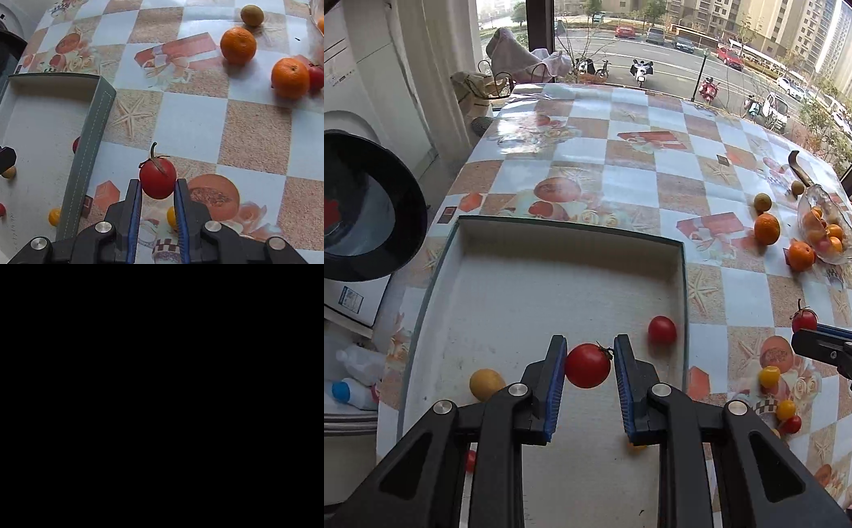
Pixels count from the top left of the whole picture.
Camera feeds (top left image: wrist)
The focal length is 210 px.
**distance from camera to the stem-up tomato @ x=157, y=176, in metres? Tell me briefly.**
Maybe 0.114 m.

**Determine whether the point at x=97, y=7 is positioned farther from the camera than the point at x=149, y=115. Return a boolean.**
true

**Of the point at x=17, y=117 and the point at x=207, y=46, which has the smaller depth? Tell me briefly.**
The point at x=207, y=46 is in front.

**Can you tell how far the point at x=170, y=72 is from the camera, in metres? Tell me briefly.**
About 0.226 m from the camera.

